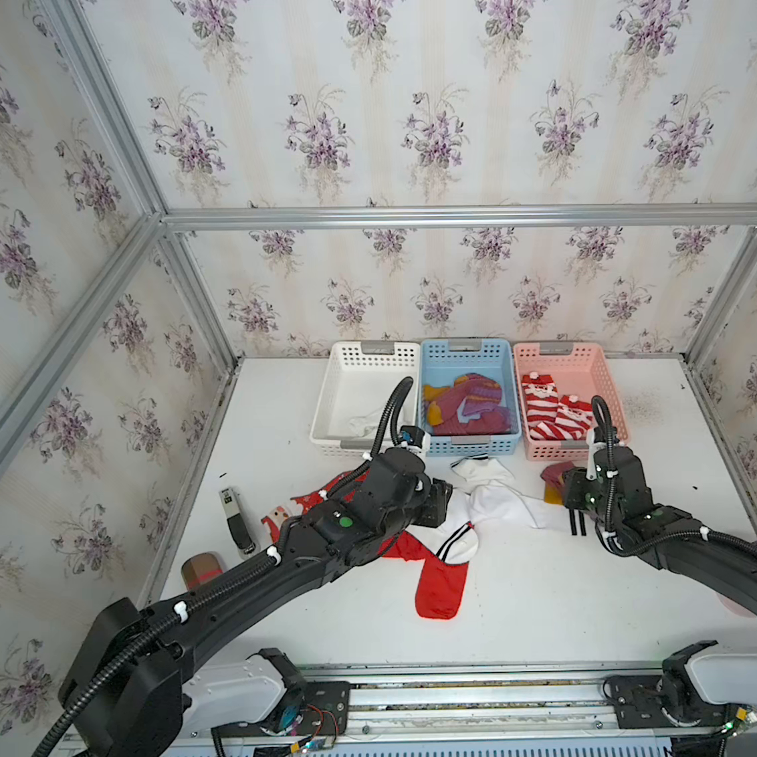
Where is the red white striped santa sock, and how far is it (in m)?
(542, 389), 1.130 m
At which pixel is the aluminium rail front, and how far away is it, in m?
(395, 707), 0.751 m
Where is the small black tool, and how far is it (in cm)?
(229, 502), 92.1 cm
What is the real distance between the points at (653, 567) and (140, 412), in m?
0.911
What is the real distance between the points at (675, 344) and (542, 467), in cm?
53.8
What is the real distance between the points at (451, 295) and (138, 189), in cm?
63.7
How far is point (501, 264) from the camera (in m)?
1.084
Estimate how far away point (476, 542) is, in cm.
89.2
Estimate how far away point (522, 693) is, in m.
0.760
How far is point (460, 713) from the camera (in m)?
0.735
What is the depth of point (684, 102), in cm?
85.1
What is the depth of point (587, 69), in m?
0.818
